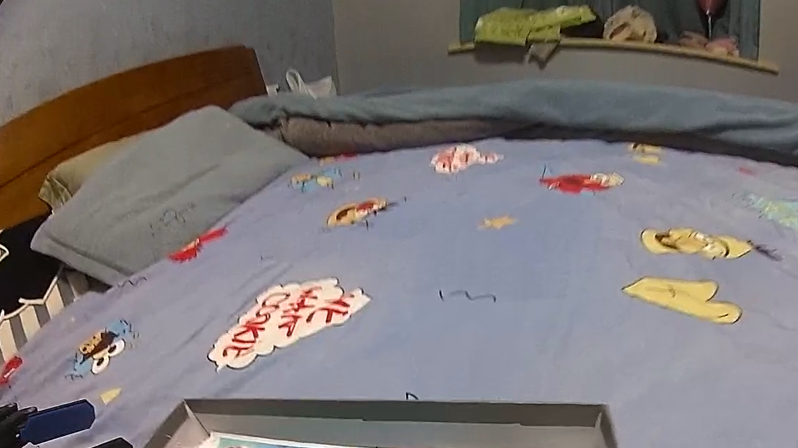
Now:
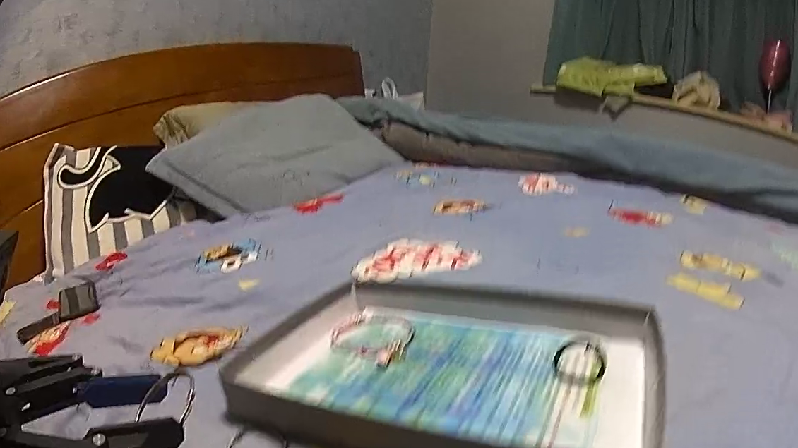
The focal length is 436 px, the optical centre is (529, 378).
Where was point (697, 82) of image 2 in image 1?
[629, 17]
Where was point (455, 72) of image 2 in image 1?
[365, 48]
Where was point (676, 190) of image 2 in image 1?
[622, 139]
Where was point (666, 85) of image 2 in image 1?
[595, 23]
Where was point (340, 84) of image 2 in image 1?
[234, 88]
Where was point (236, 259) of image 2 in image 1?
[105, 354]
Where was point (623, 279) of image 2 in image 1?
[563, 301]
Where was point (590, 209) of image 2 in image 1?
[517, 183]
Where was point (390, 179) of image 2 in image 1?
[284, 189]
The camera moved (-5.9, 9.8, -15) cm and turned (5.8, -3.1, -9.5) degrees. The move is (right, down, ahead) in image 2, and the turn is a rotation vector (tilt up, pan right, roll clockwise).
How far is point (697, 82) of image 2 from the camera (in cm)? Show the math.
In image 1: (629, 17)
Lens distortion: too large to triangulate
Depth by eye: about 191.1 cm
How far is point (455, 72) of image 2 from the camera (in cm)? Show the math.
In image 1: (365, 48)
Lens distortion: too large to triangulate
Depth by eye: about 203.9 cm
